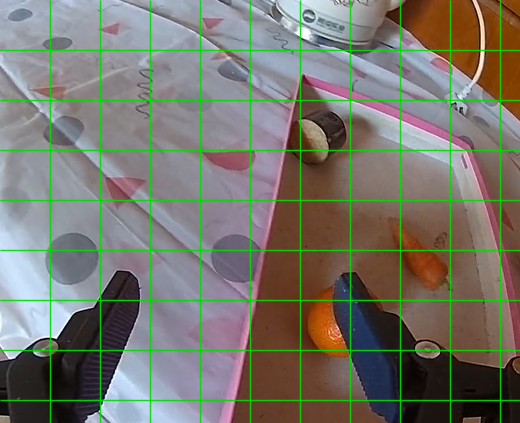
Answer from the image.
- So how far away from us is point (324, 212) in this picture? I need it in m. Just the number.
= 0.241
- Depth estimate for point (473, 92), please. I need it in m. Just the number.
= 0.444
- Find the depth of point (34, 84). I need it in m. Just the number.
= 0.240
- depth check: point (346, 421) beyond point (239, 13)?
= no
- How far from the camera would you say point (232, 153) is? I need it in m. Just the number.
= 0.256
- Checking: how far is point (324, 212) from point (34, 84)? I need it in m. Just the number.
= 0.253
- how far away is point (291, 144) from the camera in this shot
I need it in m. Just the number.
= 0.262
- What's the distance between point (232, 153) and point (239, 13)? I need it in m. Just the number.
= 0.256
